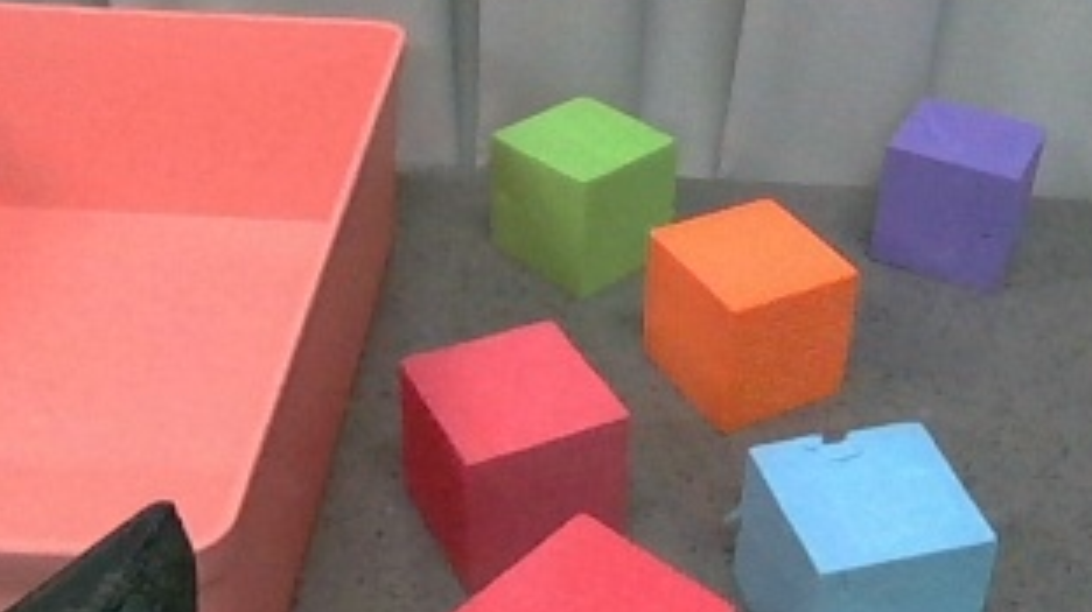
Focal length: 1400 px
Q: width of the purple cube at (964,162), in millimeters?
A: 64 mm
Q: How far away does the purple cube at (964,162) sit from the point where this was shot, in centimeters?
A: 62.4 cm
